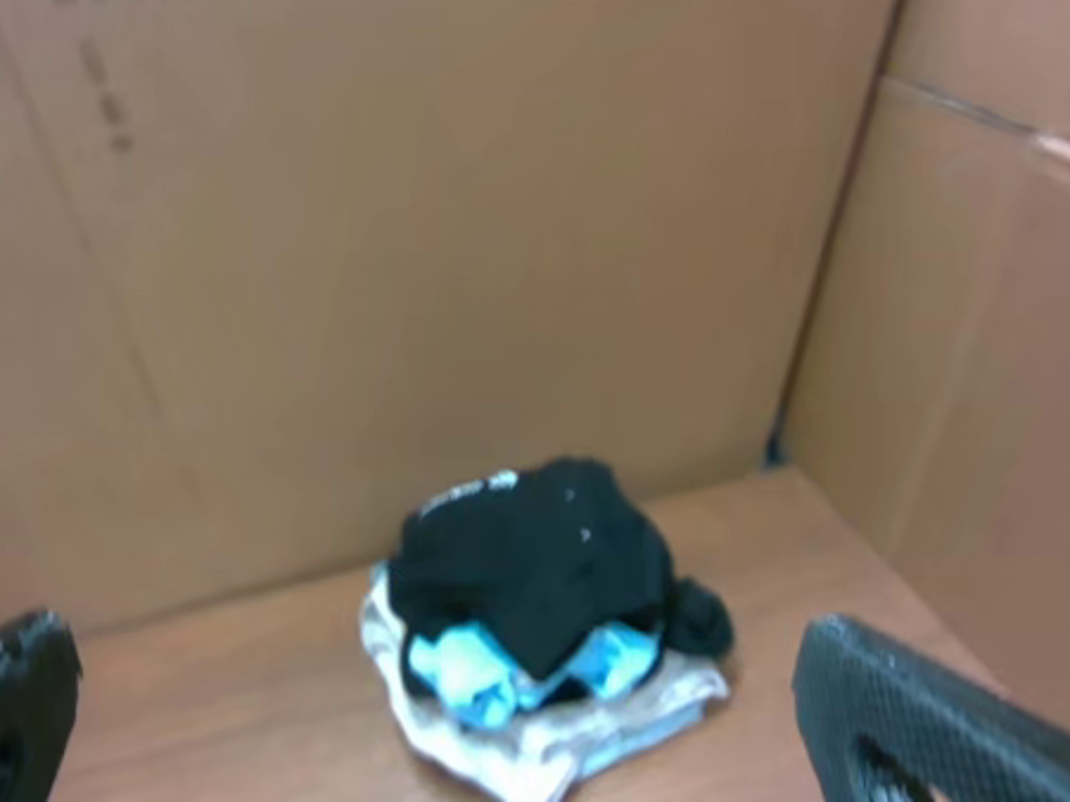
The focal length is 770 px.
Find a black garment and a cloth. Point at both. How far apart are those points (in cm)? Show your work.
Black garment: pixel (532, 556), depth ≈ 63.8 cm
Cloth: pixel (466, 667), depth ≈ 61.2 cm
Difference across the image ≈ 10.0 cm
Depth difference = 63.8 − 61.2 = 2.6 cm
Distance = √(difference across the image² + depth difference²) = √(10.0² + 2.6²) = 10.3 cm
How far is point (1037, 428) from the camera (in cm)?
59.6
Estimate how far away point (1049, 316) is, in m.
0.566
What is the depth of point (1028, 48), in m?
0.537
